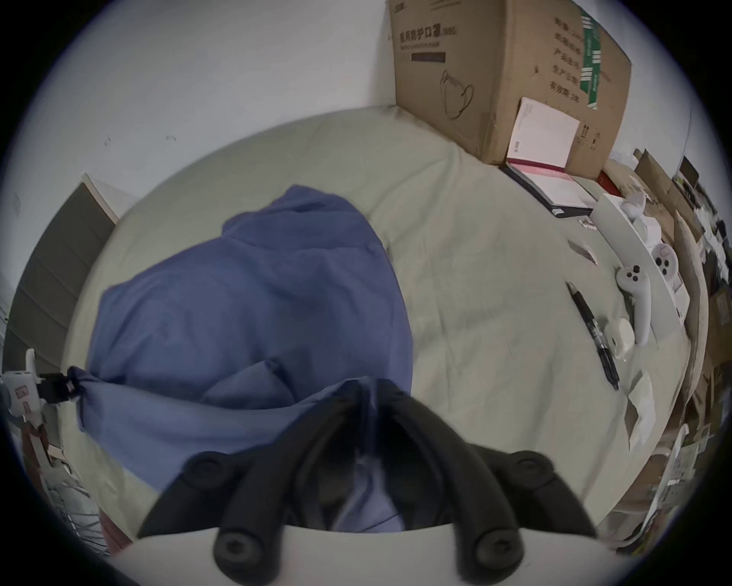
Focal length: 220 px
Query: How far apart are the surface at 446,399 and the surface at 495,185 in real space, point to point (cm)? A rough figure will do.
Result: 33 centimetres
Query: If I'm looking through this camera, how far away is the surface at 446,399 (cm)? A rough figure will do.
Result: 15 centimetres
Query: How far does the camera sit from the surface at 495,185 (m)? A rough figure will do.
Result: 0.29 metres
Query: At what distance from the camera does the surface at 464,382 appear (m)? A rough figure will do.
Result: 0.15 metres
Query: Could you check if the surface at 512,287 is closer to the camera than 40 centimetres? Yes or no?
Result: yes
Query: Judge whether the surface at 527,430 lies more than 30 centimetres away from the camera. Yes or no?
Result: no
